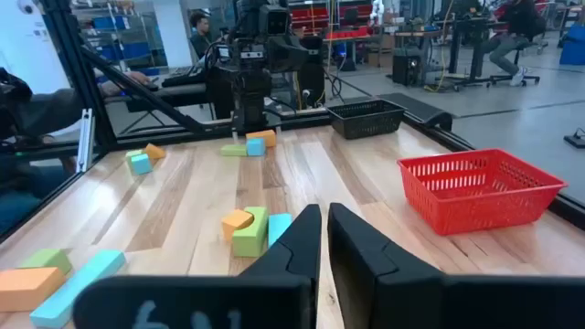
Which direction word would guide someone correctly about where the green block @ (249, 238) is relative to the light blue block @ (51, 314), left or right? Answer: right
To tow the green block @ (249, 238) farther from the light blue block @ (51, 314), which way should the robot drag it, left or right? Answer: right
